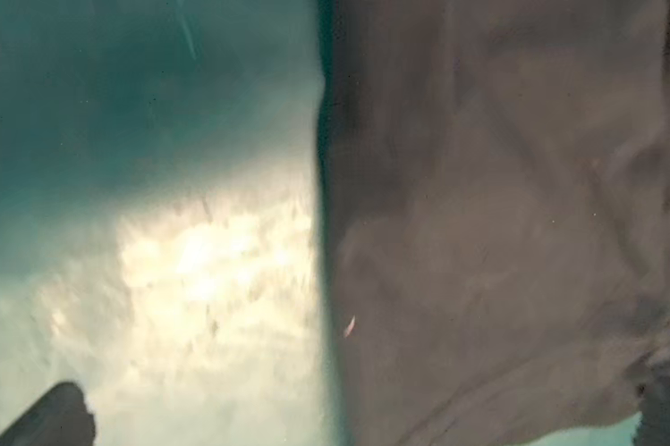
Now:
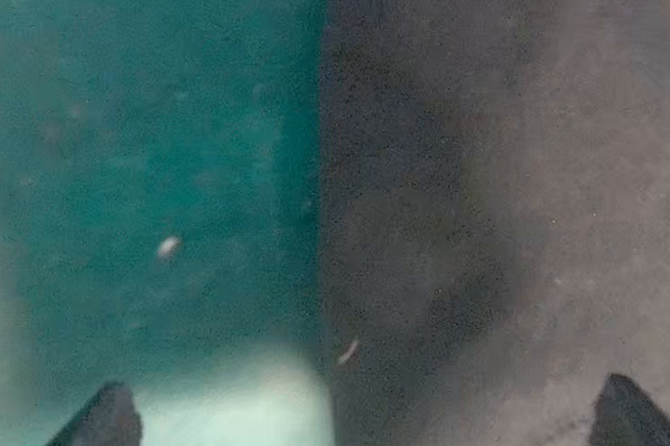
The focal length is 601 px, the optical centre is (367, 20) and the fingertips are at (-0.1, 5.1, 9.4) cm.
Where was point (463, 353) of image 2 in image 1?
[415, 330]
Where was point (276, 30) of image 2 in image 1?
[301, 144]
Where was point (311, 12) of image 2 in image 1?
[320, 133]
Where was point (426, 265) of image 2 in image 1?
[390, 274]
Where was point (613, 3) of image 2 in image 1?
[479, 116]
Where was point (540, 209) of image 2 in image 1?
[453, 238]
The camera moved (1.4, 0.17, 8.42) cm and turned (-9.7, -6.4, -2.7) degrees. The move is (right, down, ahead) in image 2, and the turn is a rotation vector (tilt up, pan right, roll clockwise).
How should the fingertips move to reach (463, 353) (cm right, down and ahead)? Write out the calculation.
In image 1: (415, 330)
Lens distortion: small, but non-square pixels can throw off triangulation
Depth ≈ 11.3 cm
Right of the camera ≈ 1.8 cm
Down from the camera ≈ 5.8 cm
Offset = (right, down, depth) - fingertips = (1.8, 5.8, 11.3) - (-0.1, 5.1, 9.4) = (1.9, 0.7, 1.9) cm
Between the fingers? maybe
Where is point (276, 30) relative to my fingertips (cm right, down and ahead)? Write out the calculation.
In image 1: (301, 144)
Lens distortion: small
Without the rotation = (301, 144) rotated by (9.7, 6.4, 2.7) degrees = (366, 38)
Parallax in x = 366 - 276 = 90 px
Pixels from centre = 366 - 367 = -1 px
Depth = (focal length × move right - pixels from centre × move ahead) / parallax = (601 × 1.4 - (-1) × 8.42) / 90 = (841.4 - (-8.42)) / 90 = 849.82 / 90 = 9.4 cm
Right of the camera = (x - centre x) × depth / focal length = (276 - 367) × 9.4 / 601 = -1.4 cm
Down from the camera = (y - centre y) × depth / focal length = (30 - 20) × 9.4 / 601 = 0.2 cm
Offset = (right, down, depth) - fingertips = (-1.4, 0.2, 9.4) - (-0.1, 5.1, 9.4) = (-1.3, -4.9, 0.0) cm
Between the fingers? no
